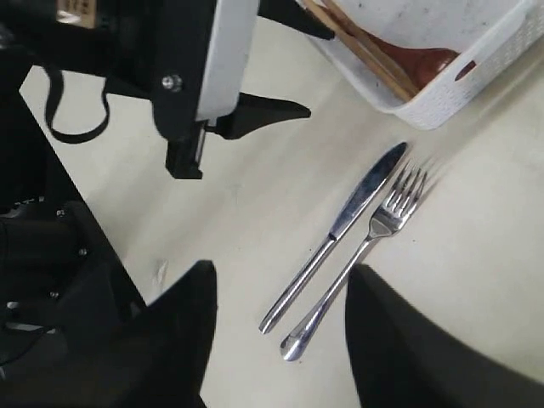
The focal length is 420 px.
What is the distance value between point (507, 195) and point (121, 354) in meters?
0.303

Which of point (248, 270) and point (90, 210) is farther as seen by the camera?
point (90, 210)

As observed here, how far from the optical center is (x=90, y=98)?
1.948 ft

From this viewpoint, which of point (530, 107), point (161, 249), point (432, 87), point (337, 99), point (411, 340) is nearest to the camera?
point (411, 340)

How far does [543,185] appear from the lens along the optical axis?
0.957 feet

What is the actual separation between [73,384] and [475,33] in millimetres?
359

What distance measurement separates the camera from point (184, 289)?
97mm

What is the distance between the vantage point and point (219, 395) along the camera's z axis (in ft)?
1.333

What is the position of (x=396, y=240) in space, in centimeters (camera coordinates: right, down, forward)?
(10.1, 4.3, 33.8)

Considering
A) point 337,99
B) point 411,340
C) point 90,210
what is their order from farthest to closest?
1. point 90,210
2. point 337,99
3. point 411,340

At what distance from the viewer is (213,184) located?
0.449 metres

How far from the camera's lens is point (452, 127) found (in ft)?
1.078

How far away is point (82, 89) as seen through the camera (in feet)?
1.996

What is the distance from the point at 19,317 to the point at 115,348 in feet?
1.895

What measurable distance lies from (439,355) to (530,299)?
26.3cm

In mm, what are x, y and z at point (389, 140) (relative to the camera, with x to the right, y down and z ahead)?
(100, -40, 353)

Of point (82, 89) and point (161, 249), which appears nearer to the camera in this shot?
point (161, 249)

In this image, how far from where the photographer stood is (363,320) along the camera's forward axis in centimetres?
9.5

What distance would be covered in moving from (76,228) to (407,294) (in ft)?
1.322

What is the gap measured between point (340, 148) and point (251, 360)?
21.4 cm

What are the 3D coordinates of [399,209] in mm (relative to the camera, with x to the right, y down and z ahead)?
(104, 18, 340)

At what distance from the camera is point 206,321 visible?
0.301 feet

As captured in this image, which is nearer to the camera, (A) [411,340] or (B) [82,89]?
(A) [411,340]
